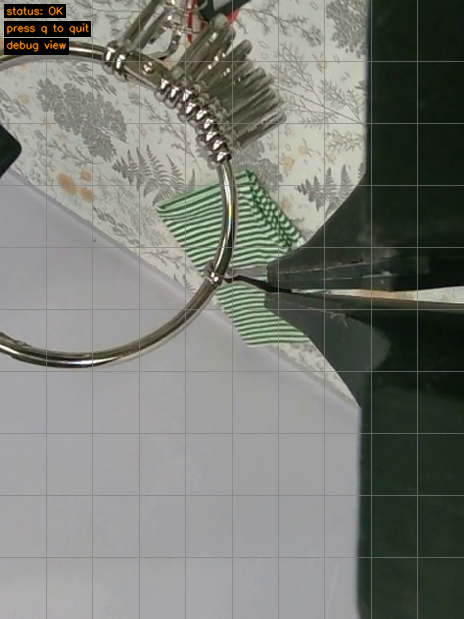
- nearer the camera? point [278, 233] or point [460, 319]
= point [460, 319]
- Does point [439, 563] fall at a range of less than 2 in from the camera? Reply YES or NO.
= YES
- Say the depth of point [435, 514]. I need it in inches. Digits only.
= 1.2
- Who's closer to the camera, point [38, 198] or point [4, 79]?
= point [4, 79]
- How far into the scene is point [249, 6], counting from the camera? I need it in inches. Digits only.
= 17.4
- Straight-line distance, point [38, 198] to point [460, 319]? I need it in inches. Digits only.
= 34.3
